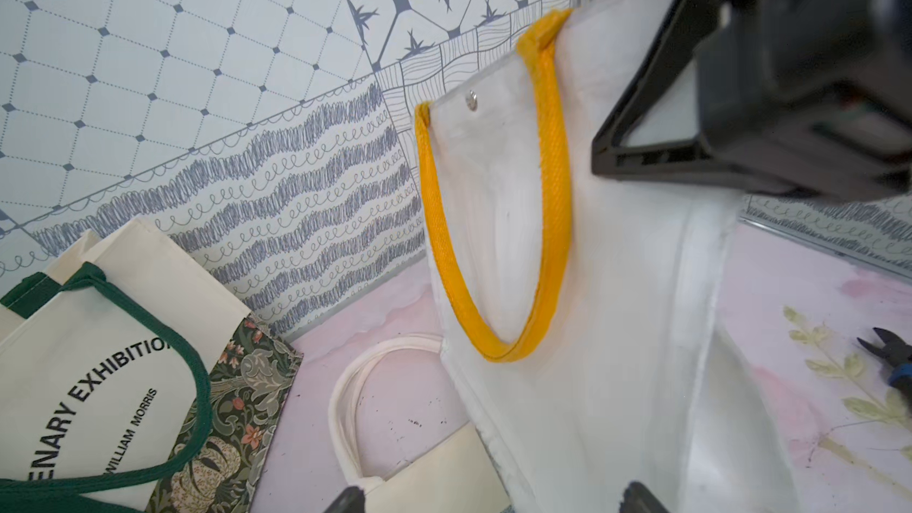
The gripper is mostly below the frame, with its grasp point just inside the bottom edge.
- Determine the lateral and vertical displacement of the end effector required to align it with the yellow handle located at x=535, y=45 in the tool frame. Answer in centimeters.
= right by 1.8; up by 10.8
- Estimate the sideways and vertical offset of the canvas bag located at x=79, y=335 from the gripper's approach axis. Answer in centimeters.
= left by 35.6; down by 8.1
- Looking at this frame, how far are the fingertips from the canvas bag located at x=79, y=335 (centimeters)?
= 41.8
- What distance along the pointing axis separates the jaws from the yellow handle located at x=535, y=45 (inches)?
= 5.1
